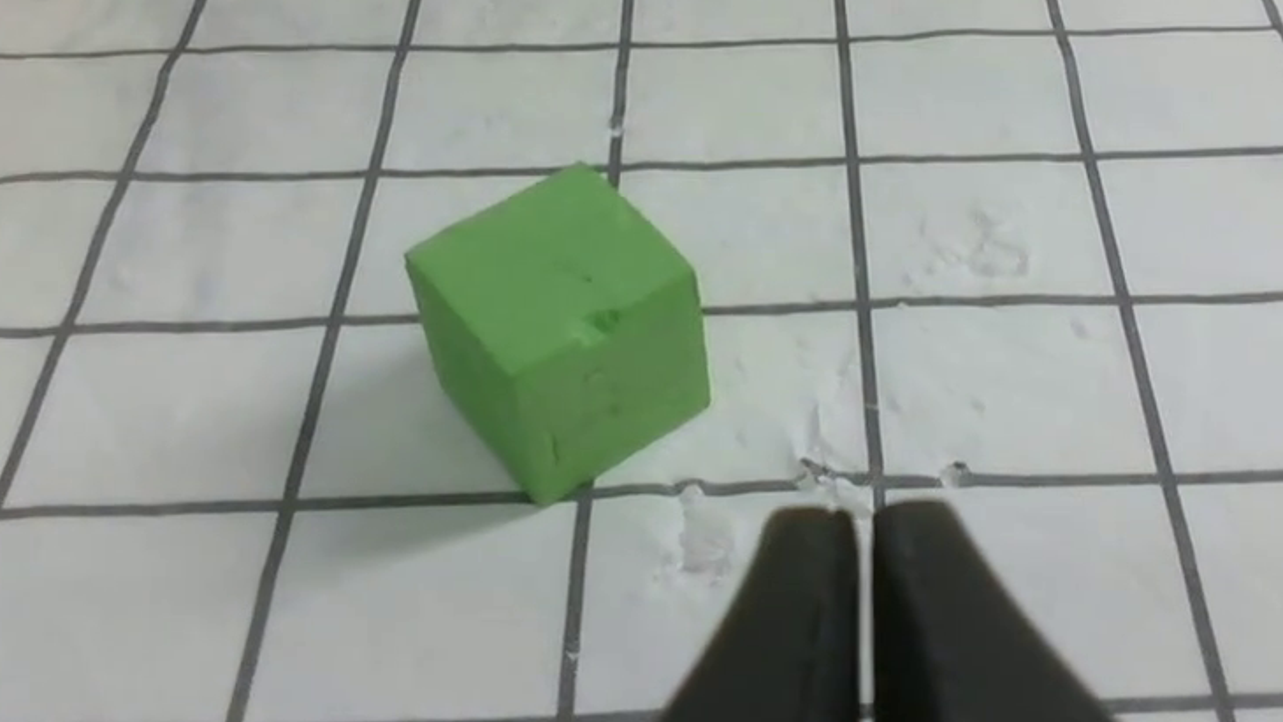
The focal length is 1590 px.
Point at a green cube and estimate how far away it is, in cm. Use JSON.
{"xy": [559, 322], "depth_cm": 24.5}
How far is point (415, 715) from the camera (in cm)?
23.8
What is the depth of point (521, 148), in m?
0.327
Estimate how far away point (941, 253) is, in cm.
30.4
